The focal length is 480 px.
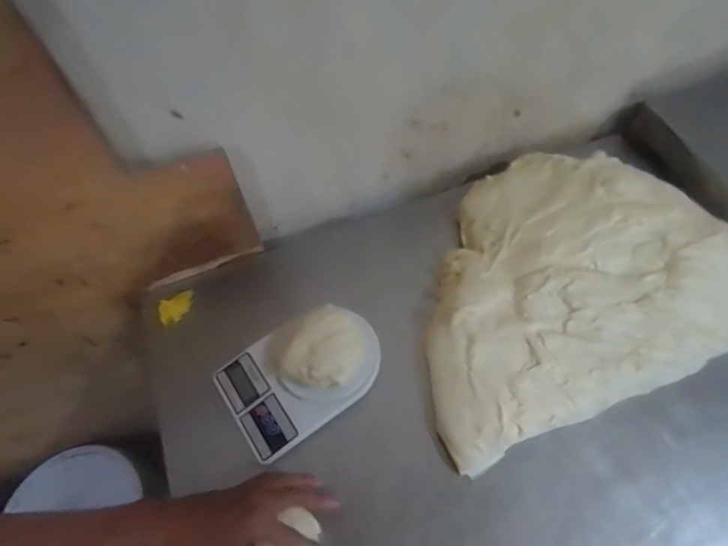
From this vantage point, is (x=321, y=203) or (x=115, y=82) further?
(x=321, y=203)

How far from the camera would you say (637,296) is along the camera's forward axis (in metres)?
0.648

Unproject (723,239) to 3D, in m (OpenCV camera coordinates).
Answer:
(0.517, -0.048, 0.680)

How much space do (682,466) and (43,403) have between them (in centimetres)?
108.4

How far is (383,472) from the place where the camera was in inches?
24.52

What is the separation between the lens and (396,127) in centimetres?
77.7

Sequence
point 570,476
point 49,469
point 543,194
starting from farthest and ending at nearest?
point 49,469
point 543,194
point 570,476

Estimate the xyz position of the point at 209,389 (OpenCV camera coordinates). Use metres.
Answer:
(-0.337, 0.255, 1.065)

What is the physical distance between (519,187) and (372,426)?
435 millimetres

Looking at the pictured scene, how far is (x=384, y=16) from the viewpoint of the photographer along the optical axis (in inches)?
25.32

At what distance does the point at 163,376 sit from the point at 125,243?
0.435 meters

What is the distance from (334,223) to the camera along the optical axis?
849mm

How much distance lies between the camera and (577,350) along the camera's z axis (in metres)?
0.612

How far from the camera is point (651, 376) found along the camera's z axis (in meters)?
0.620

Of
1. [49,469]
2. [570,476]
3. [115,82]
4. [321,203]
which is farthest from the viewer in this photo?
[49,469]

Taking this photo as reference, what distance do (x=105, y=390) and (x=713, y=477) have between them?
1.026m

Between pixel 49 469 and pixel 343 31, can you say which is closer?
pixel 343 31

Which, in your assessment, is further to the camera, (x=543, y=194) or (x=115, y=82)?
(x=543, y=194)

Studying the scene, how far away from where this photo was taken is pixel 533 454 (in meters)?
0.612

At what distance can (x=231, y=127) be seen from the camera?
0.655 meters

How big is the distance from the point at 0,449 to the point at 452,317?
1001mm

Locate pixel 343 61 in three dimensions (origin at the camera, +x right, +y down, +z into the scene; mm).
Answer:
(-28, -290, 660)

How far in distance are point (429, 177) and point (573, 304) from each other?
1.119 ft
